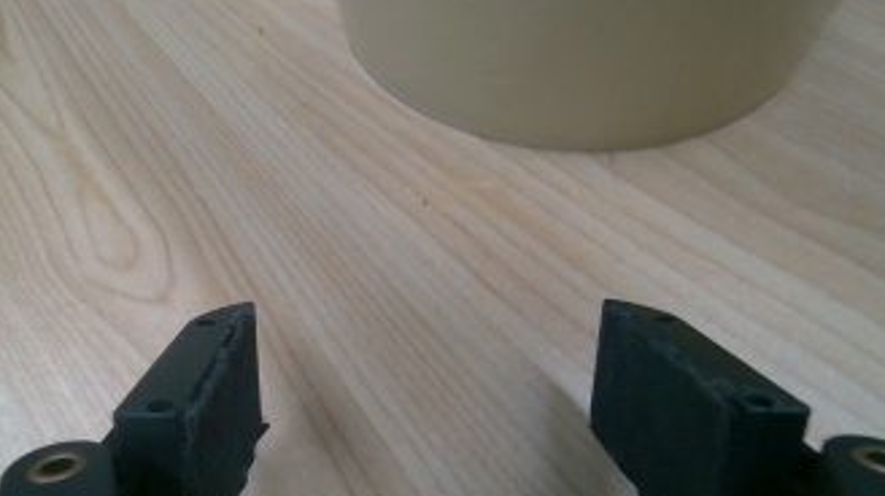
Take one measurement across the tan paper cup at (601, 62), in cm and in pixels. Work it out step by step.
Physical size ≈ 10.7 cm
Opposite edges: (362, 62), (797, 62)
Apparent size = 797 - 362 = 435 px
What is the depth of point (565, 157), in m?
0.142
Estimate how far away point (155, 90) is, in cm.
16.7
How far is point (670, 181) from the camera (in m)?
0.137
